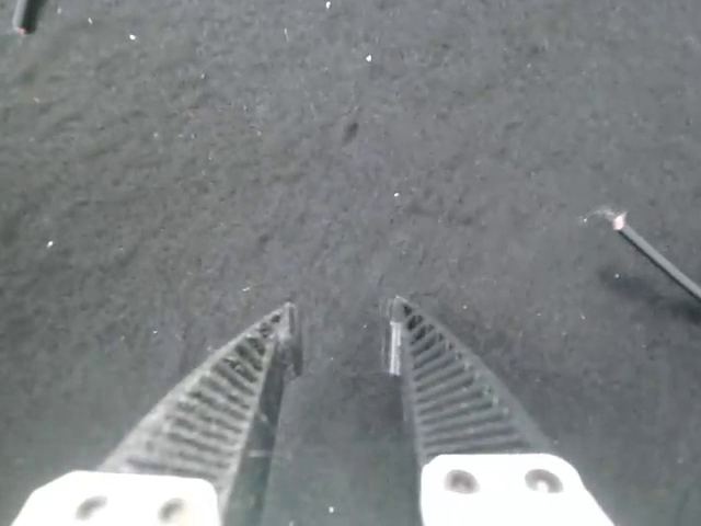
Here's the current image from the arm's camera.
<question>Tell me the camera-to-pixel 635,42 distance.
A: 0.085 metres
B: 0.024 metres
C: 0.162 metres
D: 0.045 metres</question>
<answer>C</answer>
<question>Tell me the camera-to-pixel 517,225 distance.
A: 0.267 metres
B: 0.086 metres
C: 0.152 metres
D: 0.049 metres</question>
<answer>C</answer>
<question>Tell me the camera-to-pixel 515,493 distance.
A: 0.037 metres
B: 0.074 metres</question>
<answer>B</answer>
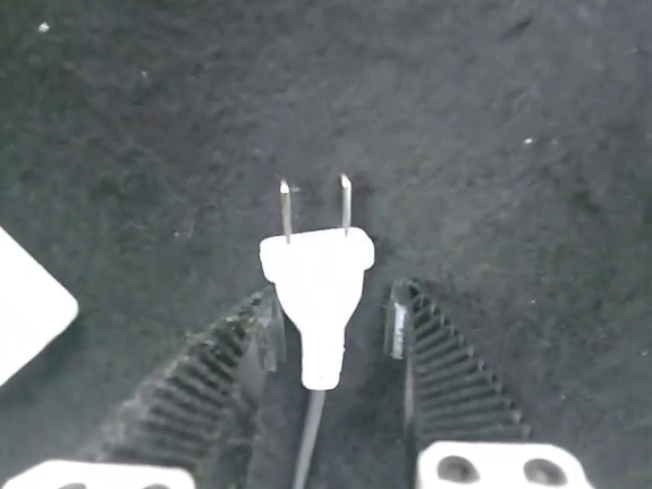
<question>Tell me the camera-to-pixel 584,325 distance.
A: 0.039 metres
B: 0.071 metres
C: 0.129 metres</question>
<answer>C</answer>
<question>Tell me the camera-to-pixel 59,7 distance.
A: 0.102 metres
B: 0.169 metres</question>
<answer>A</answer>
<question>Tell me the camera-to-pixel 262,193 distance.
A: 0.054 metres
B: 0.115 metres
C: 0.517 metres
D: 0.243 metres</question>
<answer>B</answer>
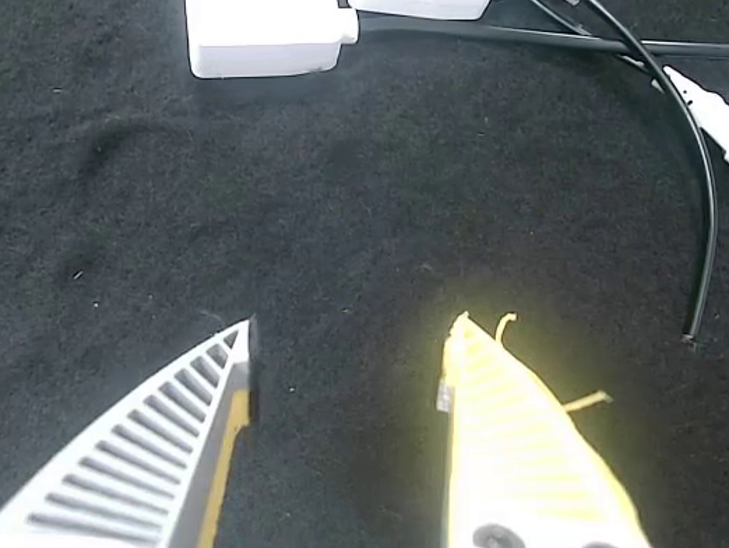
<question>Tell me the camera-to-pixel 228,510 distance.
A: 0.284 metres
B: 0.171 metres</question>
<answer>B</answer>
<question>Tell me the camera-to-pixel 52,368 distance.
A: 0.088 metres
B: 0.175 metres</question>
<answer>B</answer>
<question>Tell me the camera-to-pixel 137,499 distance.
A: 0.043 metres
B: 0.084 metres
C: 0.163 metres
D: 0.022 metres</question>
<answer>B</answer>
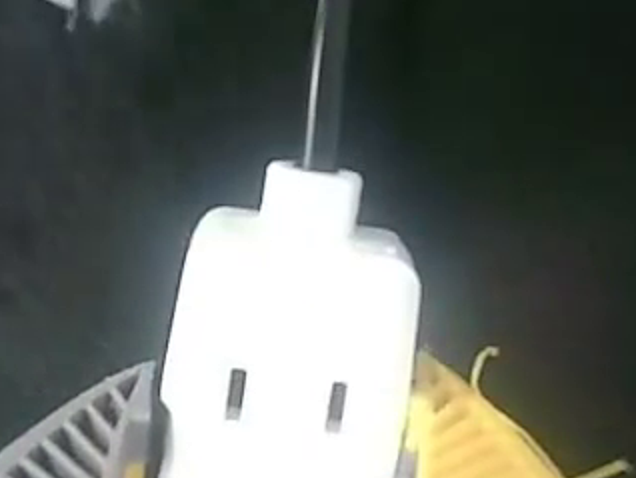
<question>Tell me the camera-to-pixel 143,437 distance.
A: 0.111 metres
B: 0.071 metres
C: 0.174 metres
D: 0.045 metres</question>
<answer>A</answer>
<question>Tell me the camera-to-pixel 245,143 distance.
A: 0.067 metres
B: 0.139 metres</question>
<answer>B</answer>
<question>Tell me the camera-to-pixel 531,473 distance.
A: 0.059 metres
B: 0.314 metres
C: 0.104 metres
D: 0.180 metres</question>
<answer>C</answer>
